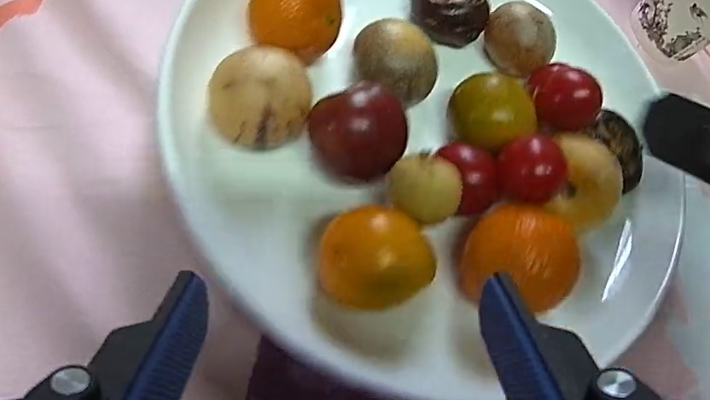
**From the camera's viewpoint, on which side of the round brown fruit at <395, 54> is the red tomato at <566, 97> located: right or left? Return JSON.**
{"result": "right"}

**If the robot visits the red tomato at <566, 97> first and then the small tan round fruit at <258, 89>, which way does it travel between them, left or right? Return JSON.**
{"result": "left"}

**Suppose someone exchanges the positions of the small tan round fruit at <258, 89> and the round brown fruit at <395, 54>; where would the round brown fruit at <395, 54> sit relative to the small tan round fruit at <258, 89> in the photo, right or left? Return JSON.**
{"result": "left"}

